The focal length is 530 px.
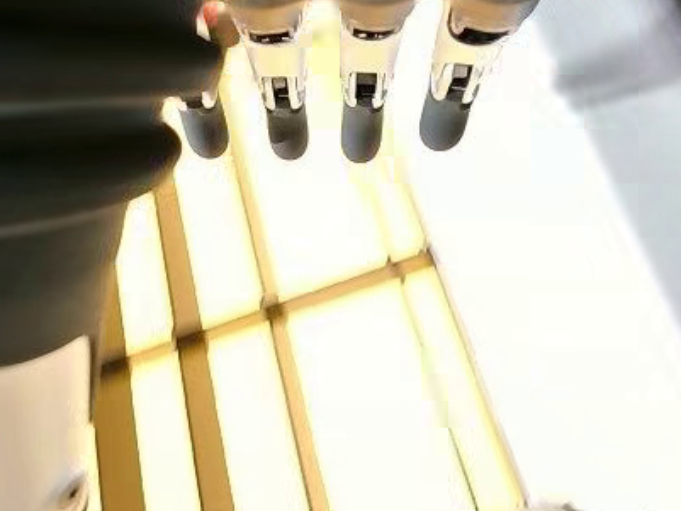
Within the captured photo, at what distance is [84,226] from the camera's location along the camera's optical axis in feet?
0.206

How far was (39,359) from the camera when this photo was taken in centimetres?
6.8

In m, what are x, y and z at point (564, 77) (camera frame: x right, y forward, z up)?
(0.074, 0.192, 0.059)

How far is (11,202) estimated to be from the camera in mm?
54

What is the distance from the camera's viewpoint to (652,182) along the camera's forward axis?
166mm

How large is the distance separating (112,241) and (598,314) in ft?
0.653

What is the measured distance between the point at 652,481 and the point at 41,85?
24.8 centimetres

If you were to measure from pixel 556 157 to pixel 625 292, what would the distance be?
0.180 feet

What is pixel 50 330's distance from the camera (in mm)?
67

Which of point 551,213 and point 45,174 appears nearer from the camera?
point 45,174

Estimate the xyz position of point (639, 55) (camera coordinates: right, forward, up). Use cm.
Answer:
(8.4, 16.6, 5.6)

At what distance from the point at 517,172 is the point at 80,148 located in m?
0.228

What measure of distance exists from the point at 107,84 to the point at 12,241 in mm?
21

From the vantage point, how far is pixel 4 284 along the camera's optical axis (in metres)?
0.060

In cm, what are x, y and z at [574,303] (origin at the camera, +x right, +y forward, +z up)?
(9.9, 23.9, -2.1)

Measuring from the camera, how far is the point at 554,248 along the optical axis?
0.794ft

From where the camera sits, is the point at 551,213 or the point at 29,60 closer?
the point at 29,60

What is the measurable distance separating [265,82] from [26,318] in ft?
0.338

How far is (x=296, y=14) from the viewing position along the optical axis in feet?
0.398

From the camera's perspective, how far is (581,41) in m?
0.184
